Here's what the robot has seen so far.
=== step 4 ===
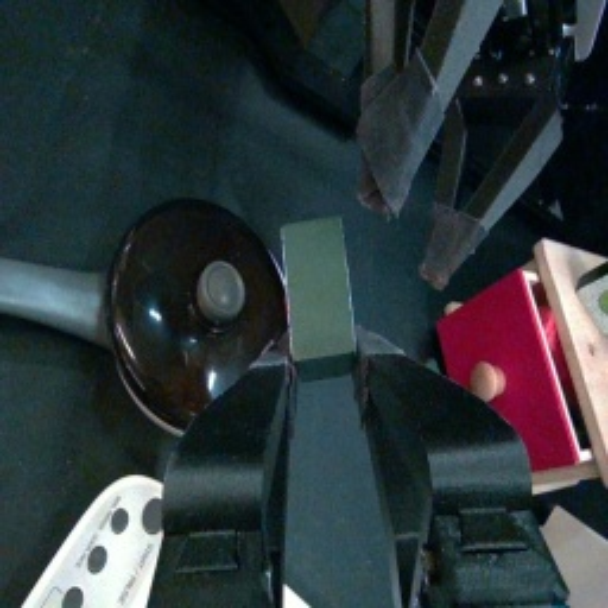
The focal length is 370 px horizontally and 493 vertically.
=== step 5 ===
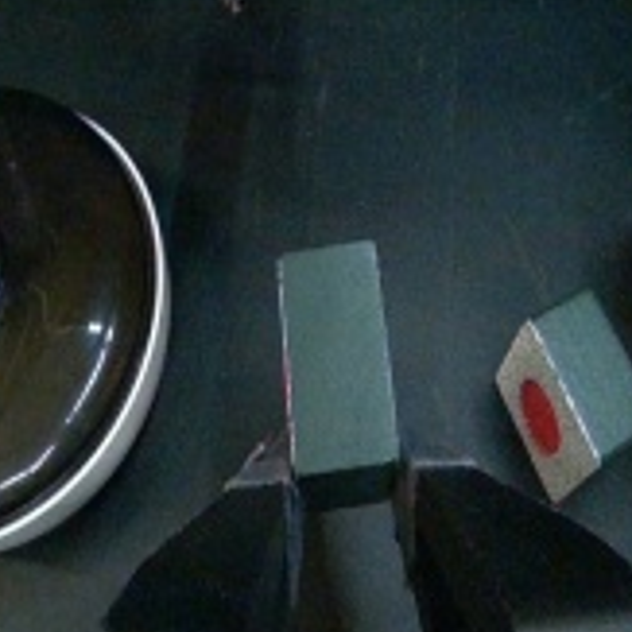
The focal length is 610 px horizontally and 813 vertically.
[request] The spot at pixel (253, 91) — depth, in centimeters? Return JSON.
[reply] {"answer_cm": 24.8}
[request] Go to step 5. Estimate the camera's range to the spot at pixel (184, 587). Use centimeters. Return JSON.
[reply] {"answer_cm": 8.2}
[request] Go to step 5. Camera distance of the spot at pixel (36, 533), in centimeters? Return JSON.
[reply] {"answer_cm": 17.1}
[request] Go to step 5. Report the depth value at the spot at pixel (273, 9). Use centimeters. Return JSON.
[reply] {"answer_cm": 26.2}
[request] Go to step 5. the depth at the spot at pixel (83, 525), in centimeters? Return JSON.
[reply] {"answer_cm": 19.1}
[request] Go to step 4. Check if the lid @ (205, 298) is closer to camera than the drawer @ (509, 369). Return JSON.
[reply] {"answer": true}
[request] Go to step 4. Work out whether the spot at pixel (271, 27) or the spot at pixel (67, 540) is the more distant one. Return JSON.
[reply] {"answer": "spot at pixel (271, 27)"}
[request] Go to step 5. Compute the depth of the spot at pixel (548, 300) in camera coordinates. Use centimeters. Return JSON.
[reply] {"answer_cm": 21.4}
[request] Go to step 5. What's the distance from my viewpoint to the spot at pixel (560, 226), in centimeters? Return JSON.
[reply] {"answer_cm": 22.4}
